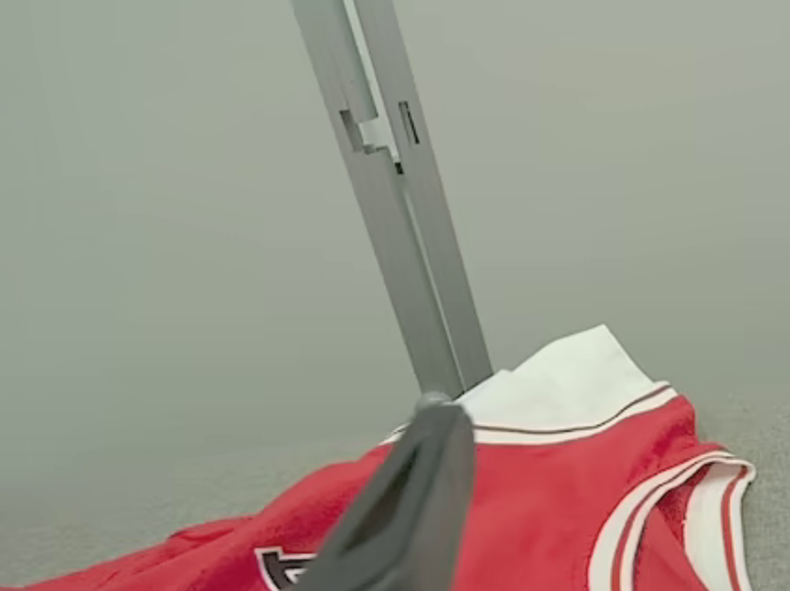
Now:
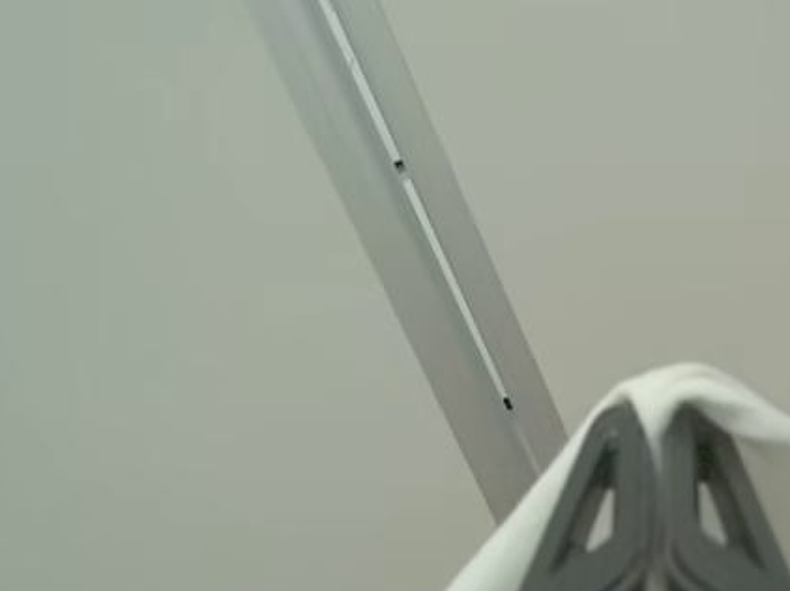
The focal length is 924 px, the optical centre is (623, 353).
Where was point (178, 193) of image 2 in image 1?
out of view
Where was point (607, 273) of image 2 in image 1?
out of view
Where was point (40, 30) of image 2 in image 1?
out of view
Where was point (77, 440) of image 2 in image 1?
out of view
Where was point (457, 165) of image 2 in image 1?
out of view
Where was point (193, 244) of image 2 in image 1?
out of view
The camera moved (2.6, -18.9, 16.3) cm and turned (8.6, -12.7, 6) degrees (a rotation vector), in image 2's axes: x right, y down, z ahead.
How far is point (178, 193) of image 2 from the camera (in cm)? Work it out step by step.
Match in image 1: out of view, so can't triangulate
Depth by eye ~ 64.2 cm
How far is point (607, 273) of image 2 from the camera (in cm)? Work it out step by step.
Match in image 1: out of view, so can't triangulate
Depth by eye ~ 58.6 cm
